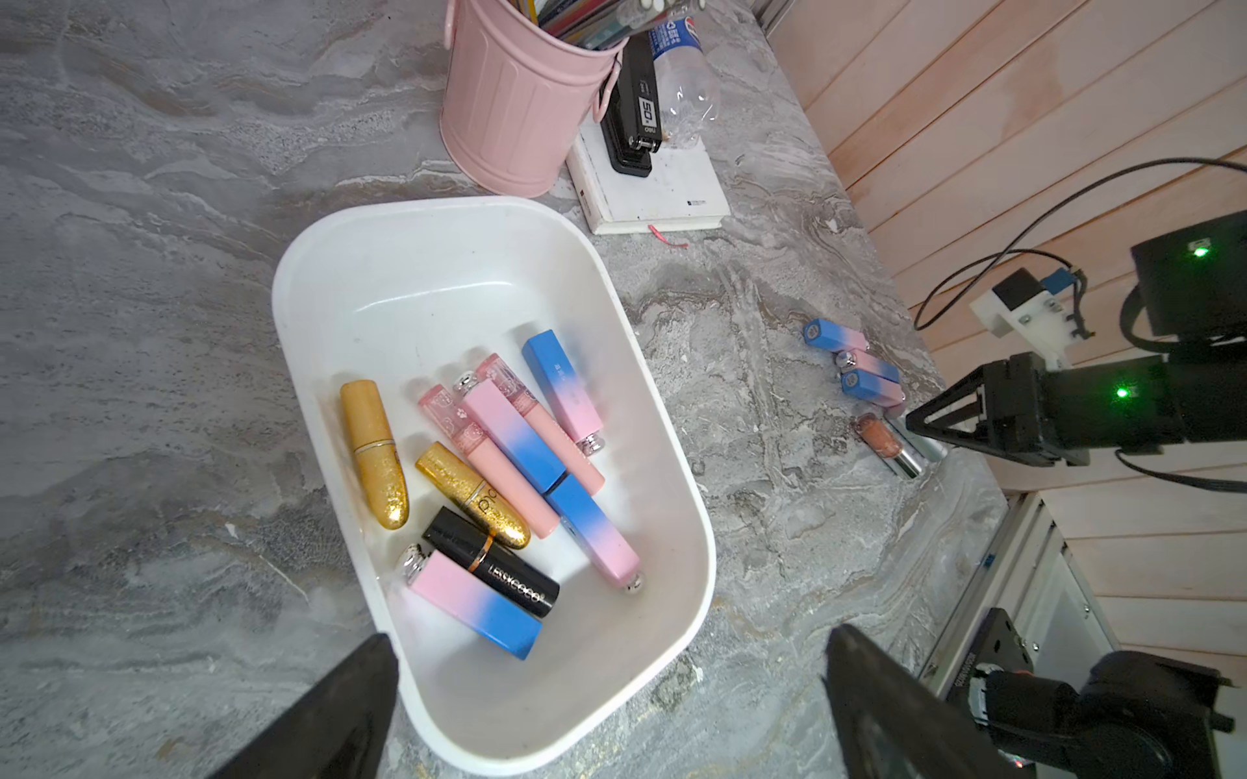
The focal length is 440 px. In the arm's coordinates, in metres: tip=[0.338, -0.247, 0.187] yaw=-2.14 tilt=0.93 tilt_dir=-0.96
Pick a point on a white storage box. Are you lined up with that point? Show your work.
White storage box: pixel (432, 210)
Spot straight below the gripper: (479, 607)
Gap right in the picture ≈ -0.050 m
Gap up in the picture ≈ 0.176 m
Picture right, in the arm's axes = (cos(yaw), sin(yaw)) = (cos(-2.14), sin(-2.14)) = (-0.539, -0.842)
Picture up, in the arm's axes = (-sin(yaw), cos(yaw)) = (0.842, -0.539)
Move = gap right × picture right + gap up × picture up = -0.050 × (-0.539, -0.842) + 0.176 × (0.842, -0.539) = (0.175, -0.053) m
New position = tip + move = (0.338, -0.247) + (0.175, -0.053) = (0.513, -0.300) m
Distance to move = √(0.175² + (-0.053)²) = 0.183 m
Lined up (within 0.02 m)? 0.183 ≥ 0.02, so no
